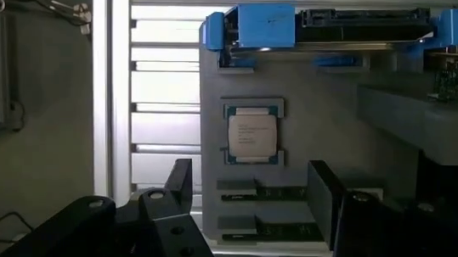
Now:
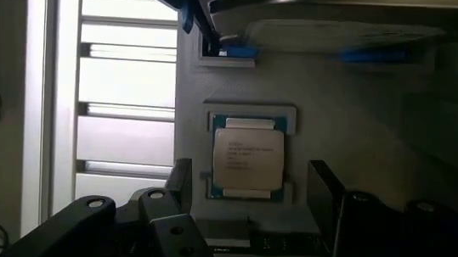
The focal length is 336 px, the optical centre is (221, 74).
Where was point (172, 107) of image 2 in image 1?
[198, 103]
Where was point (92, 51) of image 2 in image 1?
[137, 66]
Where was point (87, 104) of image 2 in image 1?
[136, 104]
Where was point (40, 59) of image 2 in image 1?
[103, 74]
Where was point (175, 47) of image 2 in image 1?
[198, 61]
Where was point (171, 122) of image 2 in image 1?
[197, 114]
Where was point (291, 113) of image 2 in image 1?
[280, 102]
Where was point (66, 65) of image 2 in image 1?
[120, 78]
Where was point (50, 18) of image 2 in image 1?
[108, 44]
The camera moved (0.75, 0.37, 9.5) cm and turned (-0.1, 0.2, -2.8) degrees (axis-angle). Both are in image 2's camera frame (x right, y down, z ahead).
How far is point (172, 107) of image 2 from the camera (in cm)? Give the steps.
In image 1: (198, 103)
Lens distortion: small
With the camera's turn undone = (198, 103) rotated by (0.1, -0.2, 2.8) degrees = (195, 101)
Parallax in x = 195 - 172 = 23 px
Pixels from centre = 195 - 221 = -26 px
Depth = (focal length × move right - pixels from centre × move ahead) / parallax = (336 × 0.75 - (-26) × 9.5) / 23 = (252 - (-247)) / 23 = 499 / 23 = 21.7 cm
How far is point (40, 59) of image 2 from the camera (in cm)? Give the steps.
In image 1: (103, 74)
Lens distortion: small
With the camera's turn undone = (103, 74) rotated by (0.1, -0.2, 2.8) degrees = (102, 68)
Parallax in x = 102 - 40 = 62 px
Pixels from centre = 102 - 221 = -119 px
Depth = (focal length × move right - pixels from centre × move ahead) / parallax = (336 × 0.75 - (-119) × 9.5) / 62 = (252 - (-1130.5)) / 62 = 1382.5 / 62 = 22.3 cm
